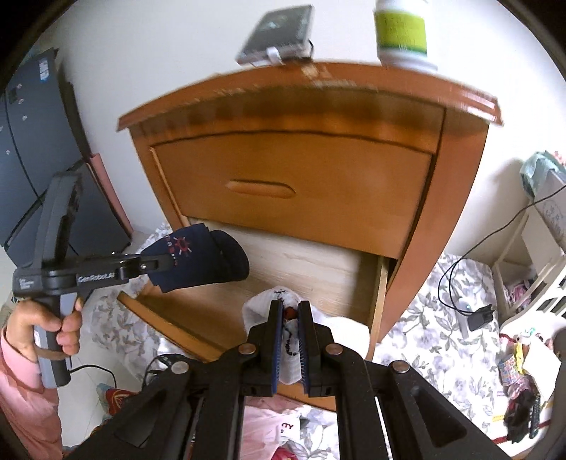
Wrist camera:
[INFO] lens-to-spot at pixel column 102, row 292 distance: 23.6 inches
[INFO] measured depth of the spot at pixel column 192, row 170: 11.1 inches
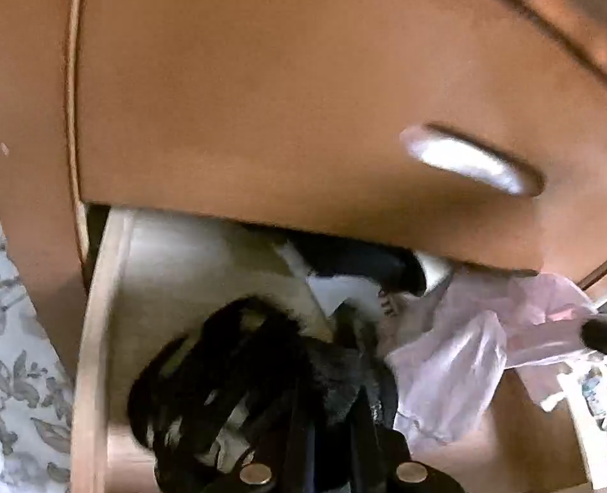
[INFO] lens-to-spot at pixel column 403, row 240 distance: 8.8 inches
[INFO] measured depth of the spot at pixel column 521, row 416: 11.7 inches
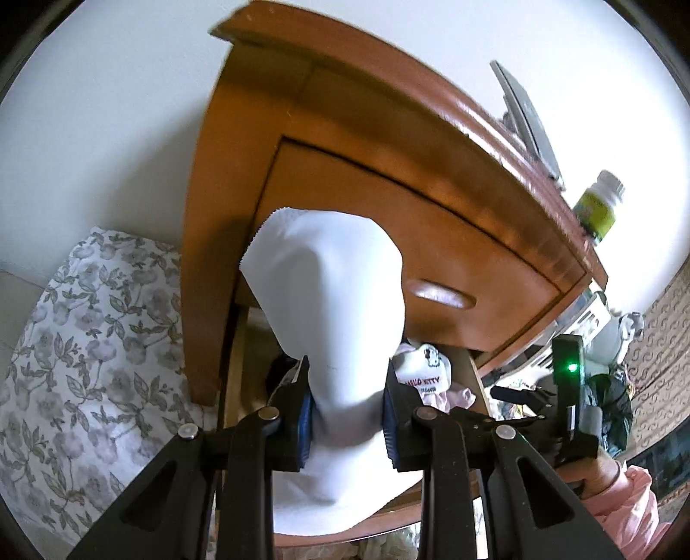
[INFO] lens-to-spot at pixel column 160, row 236 distance: 21.2 inches
[INFO] measured depth of the spot at pixel column 346, row 147: 5.2 inches
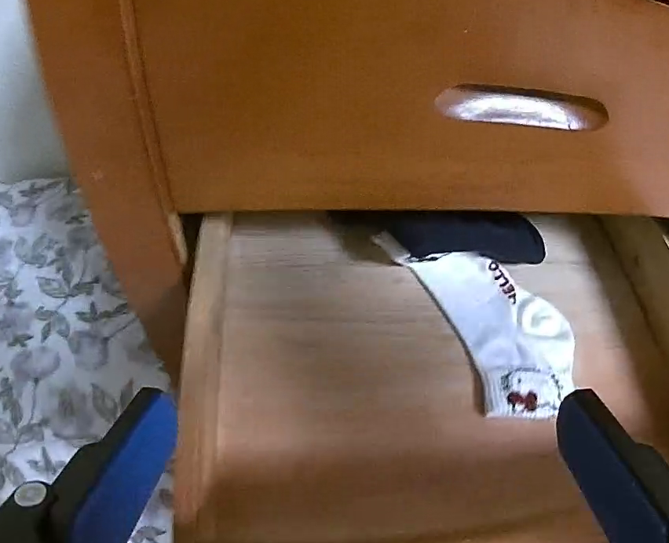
[INFO] lens-to-spot at pixel column 139, row 70 distance: 7.4 inches
[INFO] measured depth of the spot at pixel column 254, row 442: 11.1 inches
